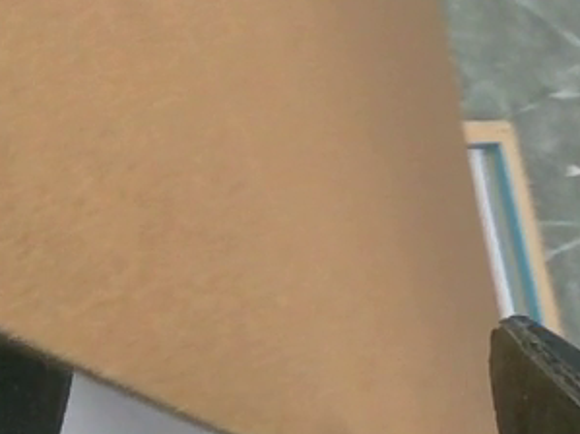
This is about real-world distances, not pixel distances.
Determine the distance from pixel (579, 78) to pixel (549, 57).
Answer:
3.1 cm.
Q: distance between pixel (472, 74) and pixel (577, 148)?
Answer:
10.1 cm.
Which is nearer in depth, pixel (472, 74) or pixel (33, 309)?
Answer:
Pixel (33, 309).
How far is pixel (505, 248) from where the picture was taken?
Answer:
54.4 cm.
